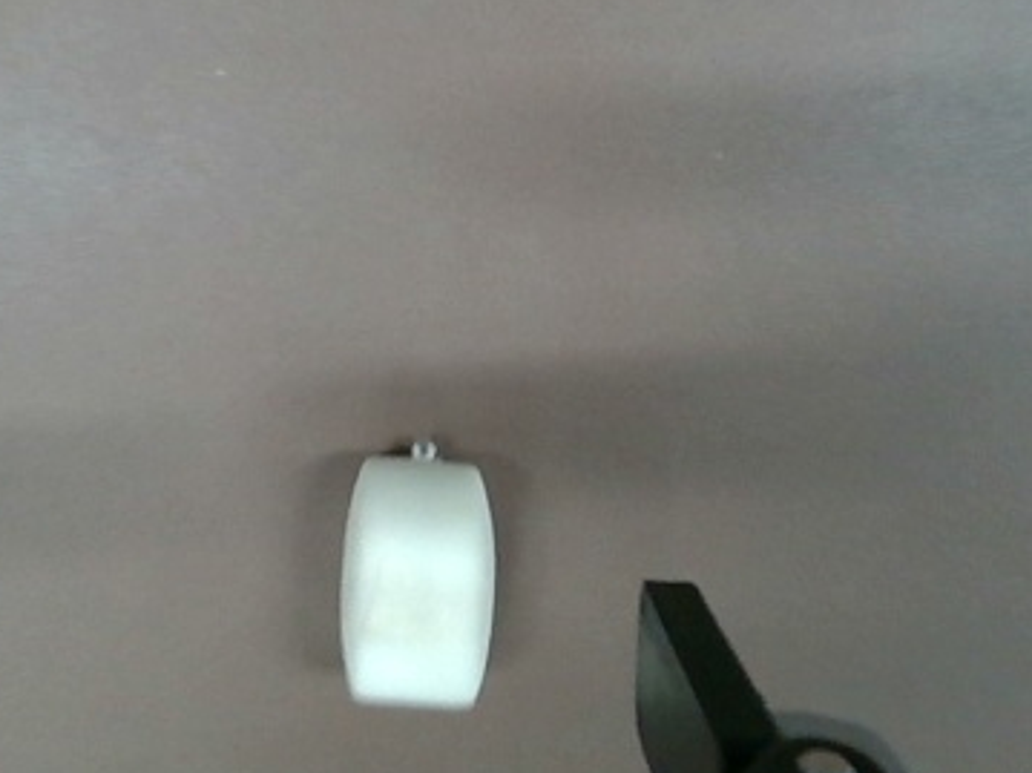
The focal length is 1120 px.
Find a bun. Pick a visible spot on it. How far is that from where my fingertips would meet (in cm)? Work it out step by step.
Where the fingertips would meet: at (309, 646), depth ≈ 16.4 cm
Bun: at (418, 576), depth ≈ 27.2 cm
Ahead = object depth - fingertip depth = 27.2 - 16.4 = 10.8 cm
Right of the fingertips ≈ 2.0 cm
Down from the fingertips ≈ 2.4 cm
Distance = √(ahead² + right² + down²) = √(10.8² + 2.0² + 2.4²) = 11.2 cm
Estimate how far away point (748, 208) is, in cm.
30.2
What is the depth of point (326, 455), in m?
0.307
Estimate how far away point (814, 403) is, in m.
0.304
